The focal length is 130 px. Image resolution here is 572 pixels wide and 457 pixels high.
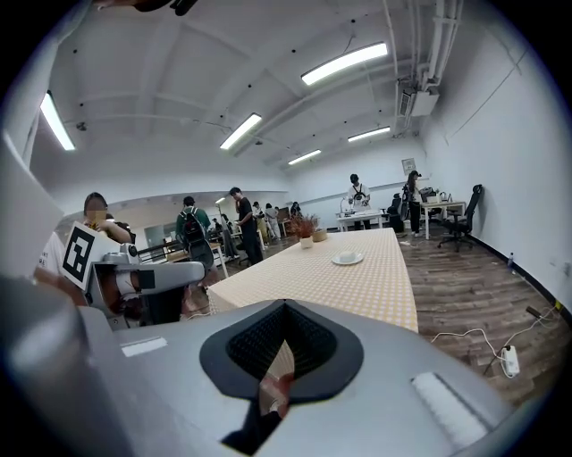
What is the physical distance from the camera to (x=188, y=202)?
2028 mm

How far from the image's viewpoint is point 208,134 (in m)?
2.848

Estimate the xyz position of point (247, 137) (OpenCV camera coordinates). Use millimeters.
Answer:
(-1138, -2736, 3354)

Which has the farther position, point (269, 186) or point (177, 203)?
point (269, 186)

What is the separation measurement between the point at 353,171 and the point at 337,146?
3.698ft

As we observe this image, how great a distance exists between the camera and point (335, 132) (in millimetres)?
3650

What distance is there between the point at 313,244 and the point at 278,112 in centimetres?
340.8

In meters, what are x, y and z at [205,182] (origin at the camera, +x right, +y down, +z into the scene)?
(-2.329, -1.427, 3.393)

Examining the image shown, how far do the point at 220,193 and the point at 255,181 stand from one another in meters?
1.397

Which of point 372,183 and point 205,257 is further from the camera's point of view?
point 372,183

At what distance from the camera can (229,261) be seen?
384.0 cm

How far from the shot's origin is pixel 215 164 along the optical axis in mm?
3625

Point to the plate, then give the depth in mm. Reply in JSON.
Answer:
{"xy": [357, 259], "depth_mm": 583}

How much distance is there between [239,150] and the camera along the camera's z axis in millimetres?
3890

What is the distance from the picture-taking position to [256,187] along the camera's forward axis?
4788 millimetres

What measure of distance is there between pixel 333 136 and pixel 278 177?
279.4 centimetres

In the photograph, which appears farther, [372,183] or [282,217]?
[282,217]

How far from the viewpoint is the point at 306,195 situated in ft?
19.489
